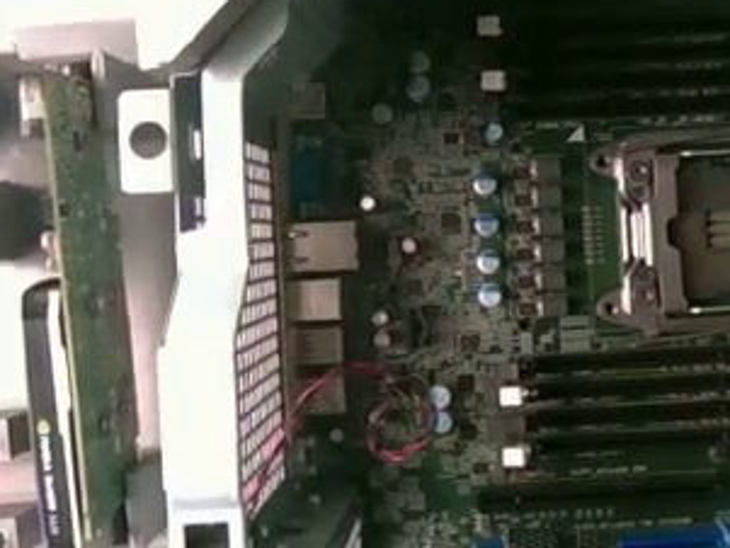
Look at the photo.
Say which is nearer to the lens: the point at (478, 15) or the point at (214, 66).
point at (214, 66)

How much further away from here is the point at (491, 340) than the point at (224, 158), in centimetres? Number only.
12.8

Tell me the distance from the viewpoint to the point at (289, 379). (Unit: centimetres) Number only.
34.0

What's the range from the camera to the point at (459, 355), in centimetres? Number only.
36.1

What distance is the point at (491, 64) from the camera at, in centimetres? Number only.
34.2

